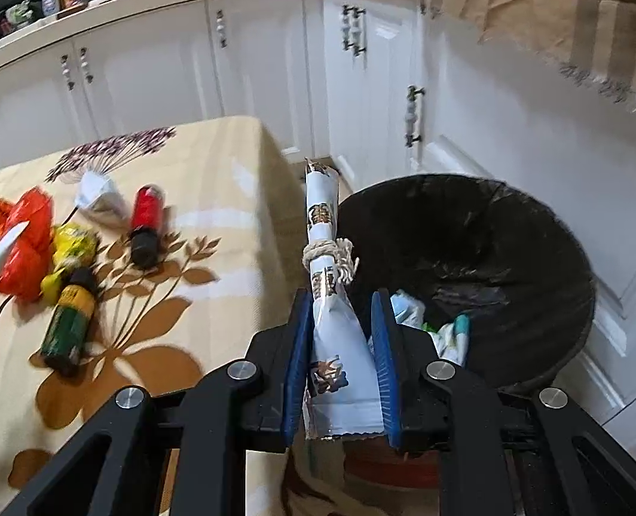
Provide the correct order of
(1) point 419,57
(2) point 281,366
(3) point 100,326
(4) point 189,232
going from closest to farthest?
1. (2) point 281,366
2. (3) point 100,326
3. (4) point 189,232
4. (1) point 419,57

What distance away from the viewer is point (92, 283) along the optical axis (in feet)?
0.67

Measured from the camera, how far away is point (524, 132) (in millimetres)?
373

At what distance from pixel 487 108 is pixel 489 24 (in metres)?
0.16

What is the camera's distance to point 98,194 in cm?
24.1

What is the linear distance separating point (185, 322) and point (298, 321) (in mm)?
119

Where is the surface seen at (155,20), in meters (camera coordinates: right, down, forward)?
(-0.494, -0.671, 0.834)

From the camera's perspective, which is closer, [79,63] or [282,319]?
[282,319]

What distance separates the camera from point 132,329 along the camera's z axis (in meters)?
0.20

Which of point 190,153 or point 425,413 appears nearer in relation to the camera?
point 425,413

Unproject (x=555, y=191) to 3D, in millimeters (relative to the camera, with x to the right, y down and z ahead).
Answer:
(271, -69, 354)

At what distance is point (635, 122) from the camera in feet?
0.72

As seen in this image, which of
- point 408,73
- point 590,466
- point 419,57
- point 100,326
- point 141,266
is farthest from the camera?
point 408,73

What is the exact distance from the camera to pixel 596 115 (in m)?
0.26

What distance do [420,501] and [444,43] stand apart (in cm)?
76.5

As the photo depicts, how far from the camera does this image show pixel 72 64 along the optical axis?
832mm

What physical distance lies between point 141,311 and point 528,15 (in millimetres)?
391

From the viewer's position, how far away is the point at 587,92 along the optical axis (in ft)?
0.85

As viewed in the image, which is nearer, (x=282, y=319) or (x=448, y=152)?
(x=282, y=319)

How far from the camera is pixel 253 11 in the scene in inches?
35.46

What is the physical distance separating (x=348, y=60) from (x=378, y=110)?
20.2 centimetres

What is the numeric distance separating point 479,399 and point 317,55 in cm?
119.4

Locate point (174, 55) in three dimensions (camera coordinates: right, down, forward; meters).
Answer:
(-0.449, -0.594, 0.931)
